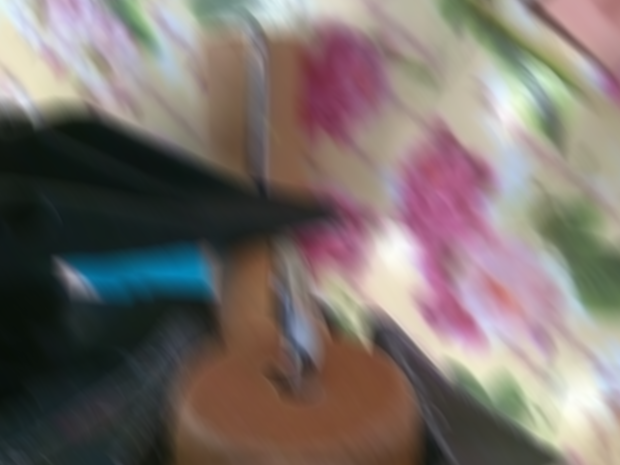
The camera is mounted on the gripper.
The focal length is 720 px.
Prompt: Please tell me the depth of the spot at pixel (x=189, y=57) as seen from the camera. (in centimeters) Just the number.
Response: 25.0

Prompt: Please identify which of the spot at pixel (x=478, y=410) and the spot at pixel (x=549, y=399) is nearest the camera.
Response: spot at pixel (x=478, y=410)

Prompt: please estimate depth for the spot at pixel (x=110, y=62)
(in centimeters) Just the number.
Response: 26.8

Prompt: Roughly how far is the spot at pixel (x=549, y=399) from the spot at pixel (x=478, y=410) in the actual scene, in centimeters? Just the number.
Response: 13.8

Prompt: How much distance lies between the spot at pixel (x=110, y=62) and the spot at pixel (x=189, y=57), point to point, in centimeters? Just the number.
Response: 3.7

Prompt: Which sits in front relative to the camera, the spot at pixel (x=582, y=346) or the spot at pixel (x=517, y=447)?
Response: spot at pixel (x=517, y=447)

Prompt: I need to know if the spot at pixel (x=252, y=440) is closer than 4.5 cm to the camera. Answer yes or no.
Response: no

